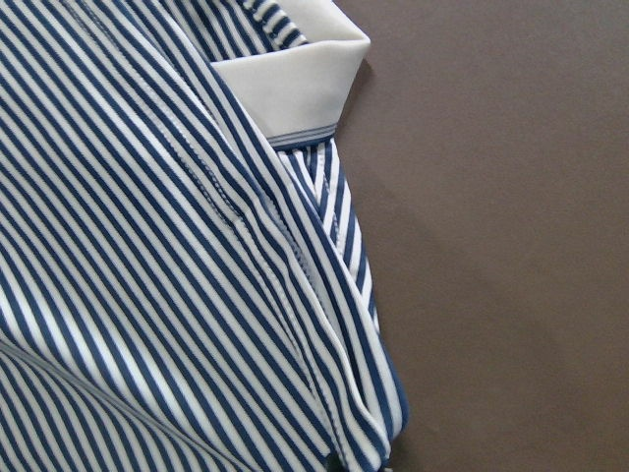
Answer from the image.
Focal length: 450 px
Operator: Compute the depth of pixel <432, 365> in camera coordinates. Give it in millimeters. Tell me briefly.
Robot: Pixel <432, 365> is at a depth of 185 mm.
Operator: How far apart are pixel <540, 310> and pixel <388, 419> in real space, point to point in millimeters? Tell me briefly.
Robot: The distance of pixel <540, 310> from pixel <388, 419> is about 76 mm.
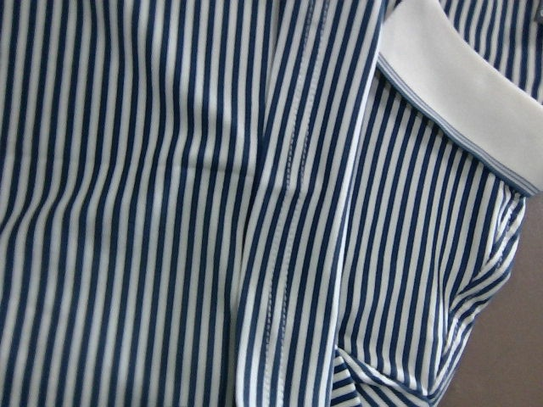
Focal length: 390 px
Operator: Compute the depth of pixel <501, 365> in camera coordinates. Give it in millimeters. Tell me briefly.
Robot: Pixel <501, 365> is at a depth of 201 mm.
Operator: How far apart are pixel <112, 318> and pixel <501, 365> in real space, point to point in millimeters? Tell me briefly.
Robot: The distance of pixel <112, 318> from pixel <501, 365> is about 192 mm.
